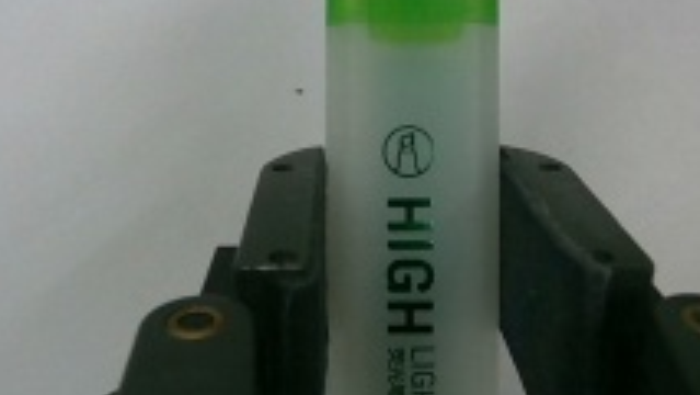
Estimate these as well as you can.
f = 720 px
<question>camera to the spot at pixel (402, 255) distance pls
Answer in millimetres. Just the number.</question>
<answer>89</answer>
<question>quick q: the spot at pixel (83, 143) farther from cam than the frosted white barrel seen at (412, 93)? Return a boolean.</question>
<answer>True</answer>
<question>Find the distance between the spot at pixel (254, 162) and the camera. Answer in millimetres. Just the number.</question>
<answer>166</answer>
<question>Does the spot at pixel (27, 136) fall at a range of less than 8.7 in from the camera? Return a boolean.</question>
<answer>True</answer>
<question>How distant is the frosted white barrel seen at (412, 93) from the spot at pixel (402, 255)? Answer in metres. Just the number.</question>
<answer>0.020</answer>
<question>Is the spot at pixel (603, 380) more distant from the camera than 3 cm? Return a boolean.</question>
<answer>True</answer>
